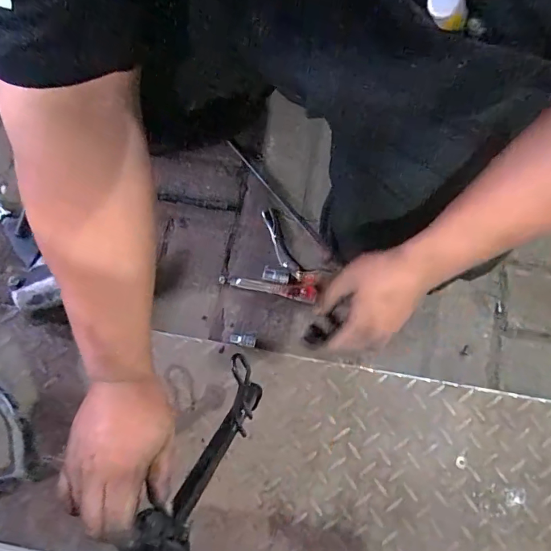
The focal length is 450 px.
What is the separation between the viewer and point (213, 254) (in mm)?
723

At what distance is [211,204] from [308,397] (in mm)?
340

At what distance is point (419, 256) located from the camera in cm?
43.1

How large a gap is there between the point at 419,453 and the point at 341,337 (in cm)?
33.7

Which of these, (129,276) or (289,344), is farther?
(289,344)

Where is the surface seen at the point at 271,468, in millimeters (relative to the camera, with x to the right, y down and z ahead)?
(-5, 283, 662)

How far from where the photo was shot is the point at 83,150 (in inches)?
12.60

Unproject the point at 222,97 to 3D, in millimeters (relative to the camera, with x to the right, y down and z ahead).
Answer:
(-85, -284, 722)

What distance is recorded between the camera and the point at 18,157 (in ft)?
1.052

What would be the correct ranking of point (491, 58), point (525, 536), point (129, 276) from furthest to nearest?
point (525, 536) → point (491, 58) → point (129, 276)

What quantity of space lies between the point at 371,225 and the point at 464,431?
1.165 ft

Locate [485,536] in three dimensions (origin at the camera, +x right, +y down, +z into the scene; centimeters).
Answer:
(29.7, 36.9, 64.0)

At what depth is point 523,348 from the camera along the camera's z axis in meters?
0.702

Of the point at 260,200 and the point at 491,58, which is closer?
the point at 491,58

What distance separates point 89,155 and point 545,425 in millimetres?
713

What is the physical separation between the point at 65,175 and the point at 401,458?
1.925 ft

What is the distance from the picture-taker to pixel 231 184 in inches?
29.11

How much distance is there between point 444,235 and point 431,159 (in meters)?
0.117

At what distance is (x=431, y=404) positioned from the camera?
2.229 feet

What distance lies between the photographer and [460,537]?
642 millimetres

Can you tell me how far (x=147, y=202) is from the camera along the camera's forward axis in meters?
0.360

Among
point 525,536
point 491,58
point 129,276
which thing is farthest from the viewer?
point 525,536

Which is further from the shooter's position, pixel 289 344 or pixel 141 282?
pixel 289 344
